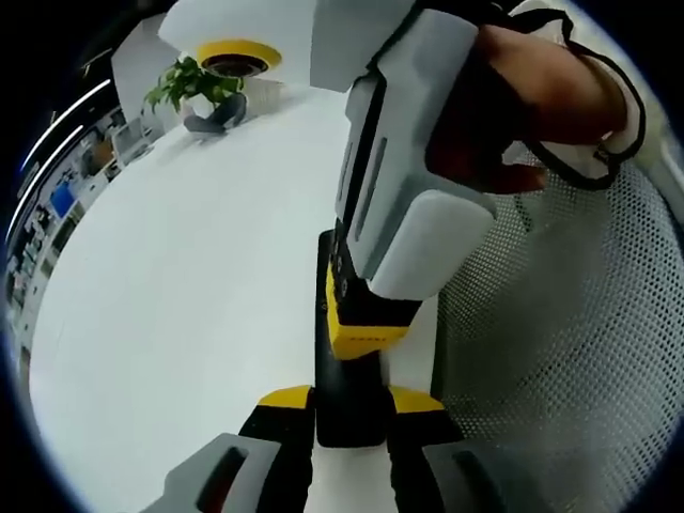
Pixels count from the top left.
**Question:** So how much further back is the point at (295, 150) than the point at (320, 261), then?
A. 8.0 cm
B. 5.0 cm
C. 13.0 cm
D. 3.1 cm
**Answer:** C. 13.0 cm

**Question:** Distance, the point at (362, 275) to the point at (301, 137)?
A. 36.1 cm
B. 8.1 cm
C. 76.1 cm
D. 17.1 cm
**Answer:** A. 36.1 cm

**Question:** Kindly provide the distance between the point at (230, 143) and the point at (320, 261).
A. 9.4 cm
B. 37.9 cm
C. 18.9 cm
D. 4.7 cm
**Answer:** B. 37.9 cm

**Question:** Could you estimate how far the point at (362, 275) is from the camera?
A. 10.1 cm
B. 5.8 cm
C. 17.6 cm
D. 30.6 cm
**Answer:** B. 5.8 cm

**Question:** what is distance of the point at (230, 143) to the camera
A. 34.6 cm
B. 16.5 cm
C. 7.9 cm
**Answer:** A. 34.6 cm

